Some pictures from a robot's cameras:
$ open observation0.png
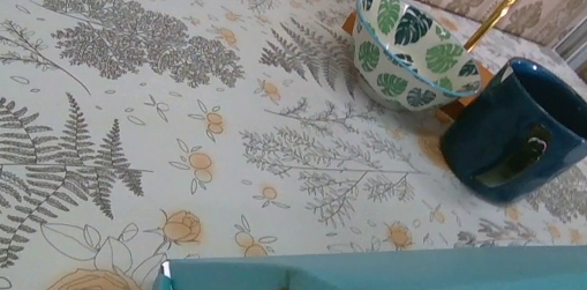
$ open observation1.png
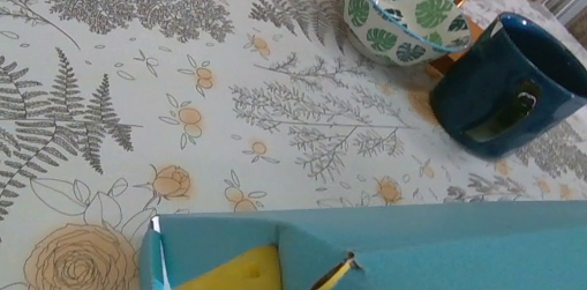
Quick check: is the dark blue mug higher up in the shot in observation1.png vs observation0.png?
Yes

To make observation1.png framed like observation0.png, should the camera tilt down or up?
Up

